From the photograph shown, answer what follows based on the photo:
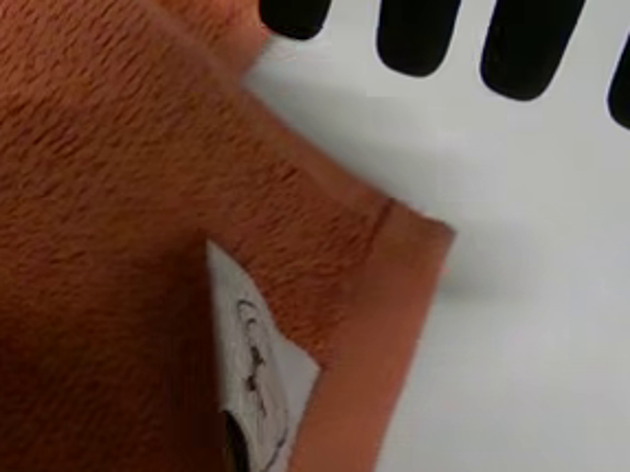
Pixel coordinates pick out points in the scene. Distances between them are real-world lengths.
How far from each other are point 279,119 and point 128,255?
61 millimetres

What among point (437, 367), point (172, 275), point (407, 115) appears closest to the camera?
point (172, 275)

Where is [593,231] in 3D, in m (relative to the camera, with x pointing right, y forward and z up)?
(0.087, 0.273, 0.001)

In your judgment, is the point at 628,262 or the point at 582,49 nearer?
the point at 628,262

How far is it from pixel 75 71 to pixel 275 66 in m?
0.055

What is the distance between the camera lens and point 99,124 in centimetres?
17.0

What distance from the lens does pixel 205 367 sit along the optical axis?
0.505 ft

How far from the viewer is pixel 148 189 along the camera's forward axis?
168mm

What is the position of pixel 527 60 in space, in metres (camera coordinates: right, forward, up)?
(0.038, 0.159, 0.031)

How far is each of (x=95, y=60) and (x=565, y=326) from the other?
5.53 inches

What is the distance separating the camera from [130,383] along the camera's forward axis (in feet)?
0.465

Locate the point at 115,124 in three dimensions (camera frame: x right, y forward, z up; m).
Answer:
(-0.040, 0.172, 0.022)

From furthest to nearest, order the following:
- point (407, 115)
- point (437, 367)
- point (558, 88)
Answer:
1. point (558, 88)
2. point (407, 115)
3. point (437, 367)

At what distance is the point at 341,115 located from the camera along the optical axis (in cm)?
21.9

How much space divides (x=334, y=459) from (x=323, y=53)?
0.362ft

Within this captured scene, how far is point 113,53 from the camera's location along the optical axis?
18.1 centimetres

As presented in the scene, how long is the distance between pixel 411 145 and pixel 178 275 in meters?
0.092

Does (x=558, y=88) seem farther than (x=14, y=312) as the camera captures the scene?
Yes

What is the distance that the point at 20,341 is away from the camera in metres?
0.134

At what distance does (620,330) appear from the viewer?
0.833 ft

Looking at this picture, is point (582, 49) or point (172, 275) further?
point (582, 49)

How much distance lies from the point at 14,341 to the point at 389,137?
0.123 meters

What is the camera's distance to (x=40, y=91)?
6.53 inches
